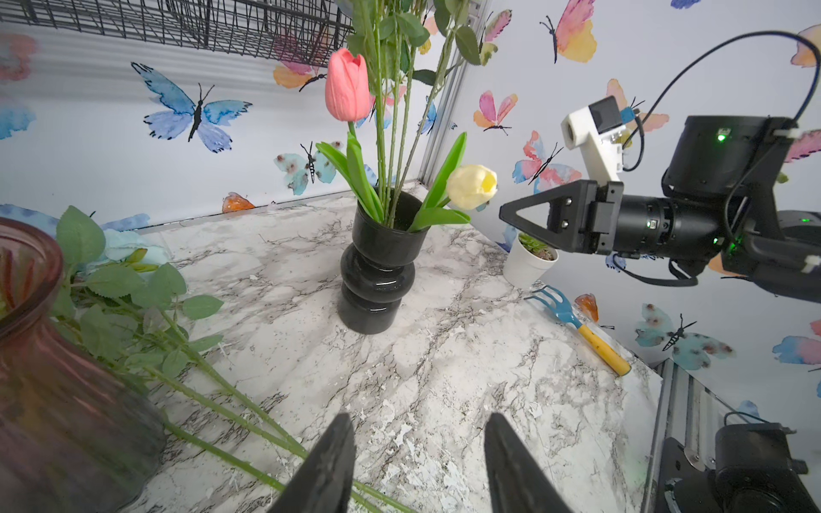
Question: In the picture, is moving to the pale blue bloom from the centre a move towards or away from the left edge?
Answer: towards

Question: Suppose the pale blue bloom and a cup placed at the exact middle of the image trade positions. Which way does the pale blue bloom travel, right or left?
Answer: right

